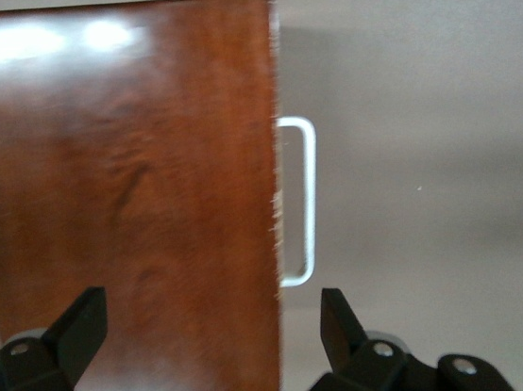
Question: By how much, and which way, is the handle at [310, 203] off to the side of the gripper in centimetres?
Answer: Looks like 11.2 cm right.

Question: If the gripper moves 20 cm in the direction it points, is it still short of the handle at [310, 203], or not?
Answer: yes

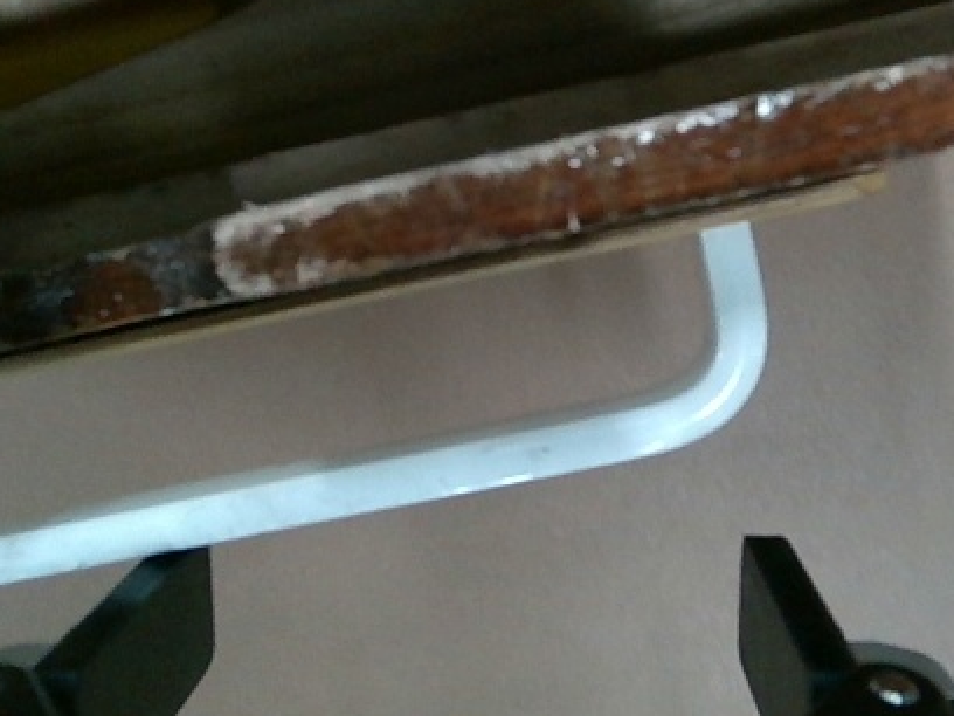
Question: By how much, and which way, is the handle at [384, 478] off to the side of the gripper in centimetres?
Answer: Looks like 1.2 cm left.

